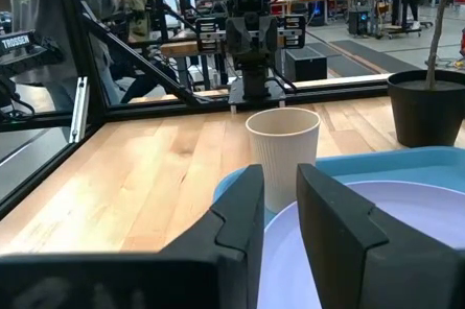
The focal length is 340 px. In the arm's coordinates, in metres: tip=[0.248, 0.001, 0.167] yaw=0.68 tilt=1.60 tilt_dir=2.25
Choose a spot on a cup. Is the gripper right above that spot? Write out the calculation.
Cup: pixel (282, 149)
Spot straight below the gripper: below the image
Gap right in the image ~ 0.011 m
Gap up in the image ~ 0.215 m
Image right, in the arm's axes = (cos(yaw), sin(yaw)) = (cos(0.68), sin(0.68)) = (0.778, 0.629)
Image up, in the arm's axes = (-sin(yaw), cos(yaw)) = (-0.629, 0.778)
Move = gap right * image right + gap up * image up = 0.011 * (0.778, 0.629) + 0.215 * (-0.629, 0.778) = (-0.127, 0.174) m
Goal = tip + move = (0.248, 0.001) + (-0.127, 0.174) = (0.121, 0.175) m
Length of the move = sqrt((-0.127)**2 + 0.174**2) = 0.215 m
Lined up (within 0.02 m)? 0.215 >= 0.02, so no
